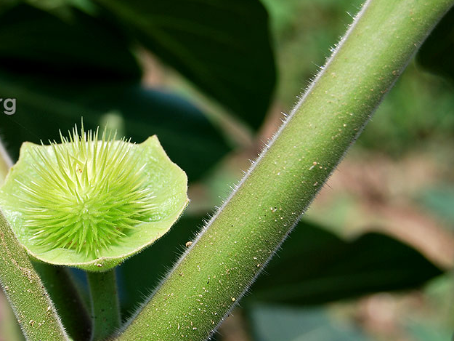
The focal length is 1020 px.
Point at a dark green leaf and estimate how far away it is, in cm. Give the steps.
Location: (339, 267)
Endpoints: (258, 278), (441, 270)
Apparent size = sqrt((441 - 258)^2 + (278 - 270)^2) = 183 px
Actual size: about 5.2 cm
Depth = focal length * actual size / apparent size = 1020 * 5.2 / 183 = 29.0 cm
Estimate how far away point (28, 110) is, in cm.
30.1
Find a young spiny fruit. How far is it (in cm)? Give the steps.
Location: (92, 198)
Endpoints: (2, 207), (185, 188)
Apparent size = sqrt((185 - 2)^2 + (207 - 188)^2) = 184 px
Actual size: about 2.9 cm
Depth = focal length * actual size / apparent size = 1020 * 2.9 / 184 = 16.1 cm
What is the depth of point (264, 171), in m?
0.16
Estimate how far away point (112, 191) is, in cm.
16.4
